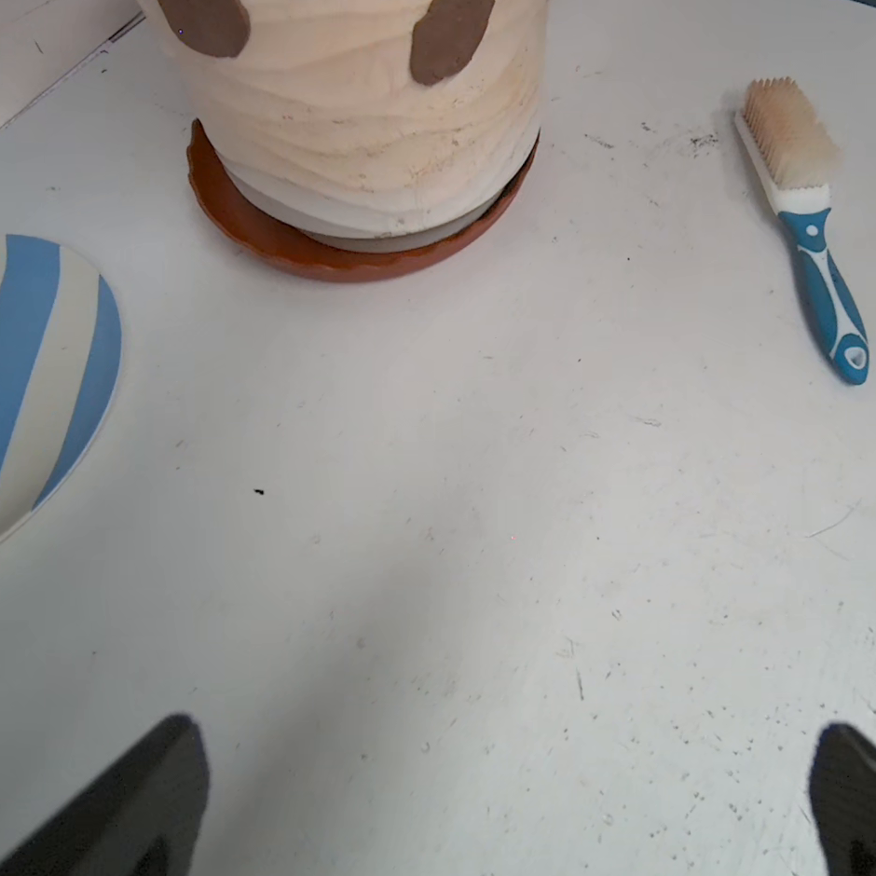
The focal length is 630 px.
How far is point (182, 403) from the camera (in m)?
0.33
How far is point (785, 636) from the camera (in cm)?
27.0
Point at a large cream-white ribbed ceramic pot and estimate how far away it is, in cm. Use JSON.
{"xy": [364, 94], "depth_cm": 25.3}
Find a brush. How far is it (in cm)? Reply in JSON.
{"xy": [793, 153], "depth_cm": 35.9}
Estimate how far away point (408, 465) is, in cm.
31.1
